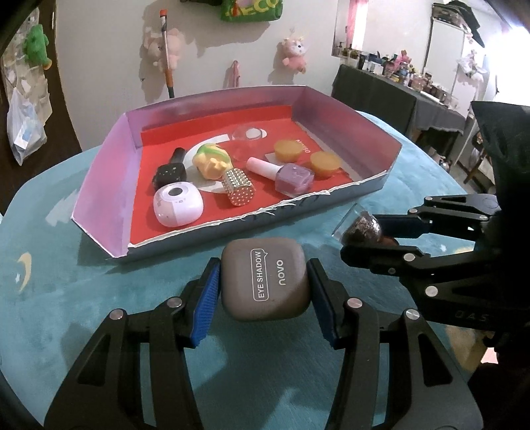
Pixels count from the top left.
- grip width for the grey eyeshadow case at pixel (264,275) (millimetres): 46
- nearer the camera, the grey eyeshadow case at pixel (264,275) or the green-and-yellow toy at pixel (212,160): grey eyeshadow case
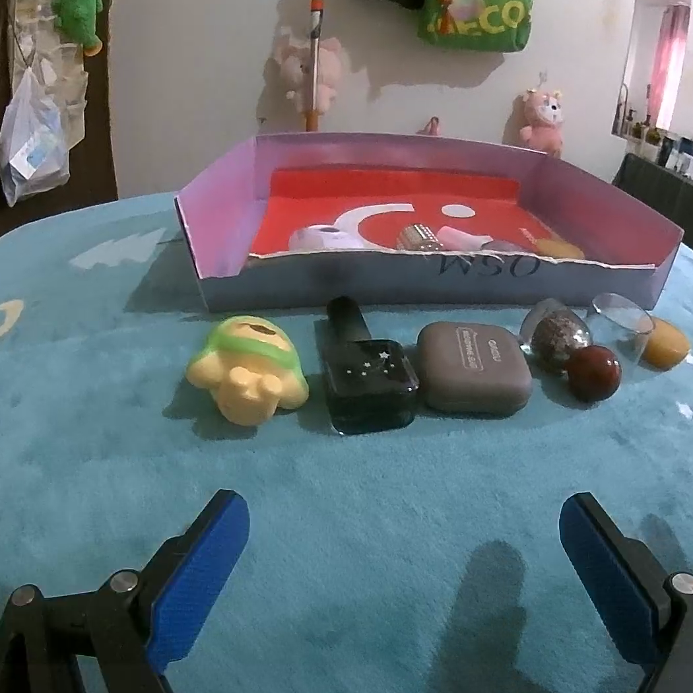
- grip width for the black bottle at pixel (370,377) (millimetres): 33
- nearer the camera, the dark red ball at pixel (594,368) or the cardboard box at pixel (630,246): dark red ball
